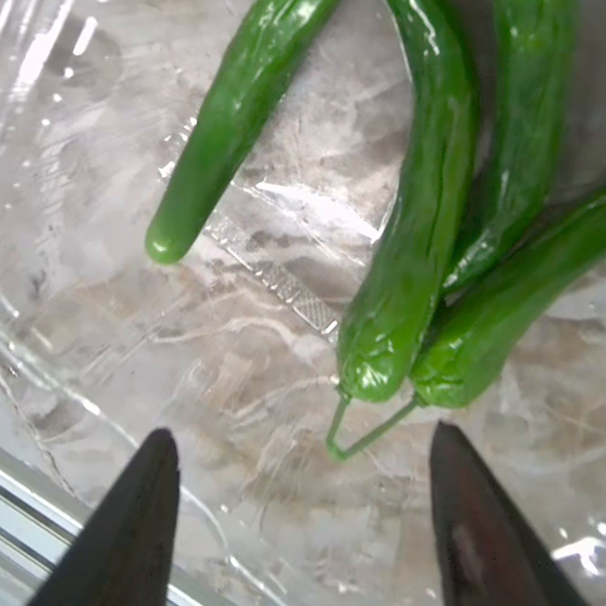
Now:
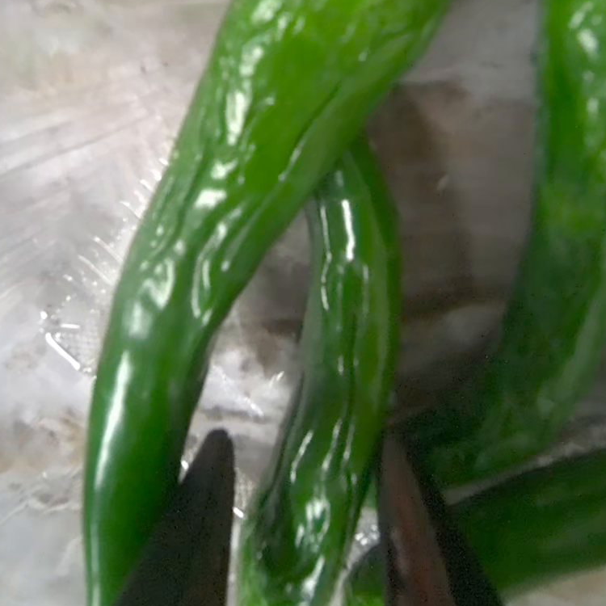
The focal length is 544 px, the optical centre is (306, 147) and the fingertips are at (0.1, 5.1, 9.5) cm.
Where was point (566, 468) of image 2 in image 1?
[550, 223]
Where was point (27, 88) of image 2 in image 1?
[148, 5]
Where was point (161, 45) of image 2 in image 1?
out of view
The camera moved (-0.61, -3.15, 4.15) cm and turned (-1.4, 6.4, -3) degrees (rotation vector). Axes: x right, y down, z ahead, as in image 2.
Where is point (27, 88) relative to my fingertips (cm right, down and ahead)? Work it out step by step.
Same point in image 1: (148, 5)
Lens distortion: small, but non-square pixels can throw off triangulation
Depth ≈ 9.8 cm
Right of the camera = (x - centre x) · depth / focal length = (27 - 306) · 9.8 / 544 = -5.0 cm
Down from the camera = (y - centre y) · depth / focal length = (88 - 147) · 9.8 / 544 = -1.1 cm
From the fingertips = (right, down, depth) - fingertips = (-5.0, -1.1, 9.8) - (0.1, 5.1, 9.5) = (-5.1, -6.2, 0.3) cm
Between the fingers? no
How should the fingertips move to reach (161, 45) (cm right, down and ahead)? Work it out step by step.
Same point in image 1: out of view, so can't triangulate
Depth ≈ 8.9 cm
Right of the camera = (x - centre x) · depth / focal length = (161 - 306) · 8.9 / 544 = -2.4 cm
Down from the camera = (y - centre y) · depth / focal length = (45 - 147) · 8.9 / 544 = -1.7 cm
From the fingertips = (right, down, depth) - fingertips = (-2.4, -1.7, 8.9) - (0.1, 5.1, 9.5) = (-2.5, -6.8, -0.6) cm
Between the fingers? no
